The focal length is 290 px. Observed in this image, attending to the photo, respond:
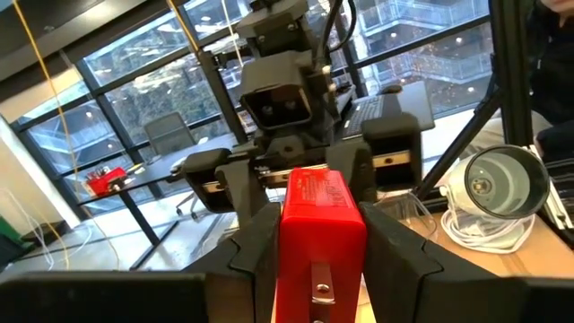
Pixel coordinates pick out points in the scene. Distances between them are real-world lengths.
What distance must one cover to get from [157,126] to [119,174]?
1064 mm

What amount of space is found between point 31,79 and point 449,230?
488.8cm

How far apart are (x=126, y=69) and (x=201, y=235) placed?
2242mm

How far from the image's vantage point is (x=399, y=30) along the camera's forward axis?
2967 mm

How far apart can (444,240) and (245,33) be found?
521 millimetres

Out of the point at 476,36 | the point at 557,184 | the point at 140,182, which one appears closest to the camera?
the point at 557,184

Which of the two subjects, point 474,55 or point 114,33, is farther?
point 114,33

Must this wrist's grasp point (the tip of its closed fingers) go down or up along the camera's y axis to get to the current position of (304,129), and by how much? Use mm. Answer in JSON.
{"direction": "up", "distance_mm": 47}

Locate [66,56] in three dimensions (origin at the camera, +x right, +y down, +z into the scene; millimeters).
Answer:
(-2655, -1281, 3422)

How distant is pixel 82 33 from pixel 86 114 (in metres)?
1.095

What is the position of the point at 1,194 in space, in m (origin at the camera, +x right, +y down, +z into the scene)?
(-4.094, 0.422, 4.088)

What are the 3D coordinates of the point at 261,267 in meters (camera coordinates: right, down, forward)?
(-0.007, 0.024, 0.068)

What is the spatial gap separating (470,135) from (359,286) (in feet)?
1.867

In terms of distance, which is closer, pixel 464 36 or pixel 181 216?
pixel 464 36

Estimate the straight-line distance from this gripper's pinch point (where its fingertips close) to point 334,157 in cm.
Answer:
9.8

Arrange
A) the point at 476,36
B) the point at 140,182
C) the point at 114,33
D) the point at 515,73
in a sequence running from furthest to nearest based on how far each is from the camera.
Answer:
1. the point at 114,33
2. the point at 476,36
3. the point at 140,182
4. the point at 515,73

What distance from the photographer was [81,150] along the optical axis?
409.3 centimetres

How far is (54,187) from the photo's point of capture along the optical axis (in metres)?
4.337

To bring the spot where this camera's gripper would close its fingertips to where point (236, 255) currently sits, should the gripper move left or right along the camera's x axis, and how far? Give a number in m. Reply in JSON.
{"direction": "left", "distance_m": 0.022}

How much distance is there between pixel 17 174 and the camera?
408.4 centimetres

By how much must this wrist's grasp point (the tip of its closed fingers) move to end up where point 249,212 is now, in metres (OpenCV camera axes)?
(-0.038, 0.014, 0.091)

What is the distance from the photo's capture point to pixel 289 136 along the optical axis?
23.2 cm

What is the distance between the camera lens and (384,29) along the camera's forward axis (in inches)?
117.43

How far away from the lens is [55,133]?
4.041 meters

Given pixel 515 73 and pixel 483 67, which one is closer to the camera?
pixel 515 73

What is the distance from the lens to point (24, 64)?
3406mm

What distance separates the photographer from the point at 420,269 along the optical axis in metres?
0.061
